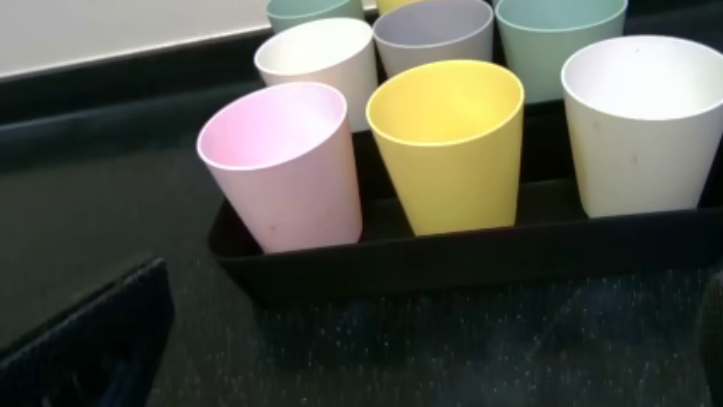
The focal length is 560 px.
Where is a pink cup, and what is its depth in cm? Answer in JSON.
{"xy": [273, 143], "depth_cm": 30.0}
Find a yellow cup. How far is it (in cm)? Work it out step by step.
Location: (445, 109)
Edge pixels: (440, 63), (458, 230)
Size in pixels = sqrt((458 - 440)^2 + (230 - 63)^2) = 168 px
Actual size ≈ 8.7 cm
Depth = focal length * actual size / size in pixels = 560 * 8.7 / 168 = 29.0 cm
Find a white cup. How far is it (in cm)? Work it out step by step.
Location: (648, 83)
Edge pixels: (646, 36), (661, 211)
Size in pixels = sqrt((661 - 646)^2 + (211 - 36)^2) = 176 px
Actual size ≈ 8.7 cm
Depth = focal length * actual size / size in pixels = 560 * 8.7 / 176 = 27.7 cm
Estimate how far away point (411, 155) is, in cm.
24.6
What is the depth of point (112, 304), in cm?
8.8
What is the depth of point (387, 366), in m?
0.248
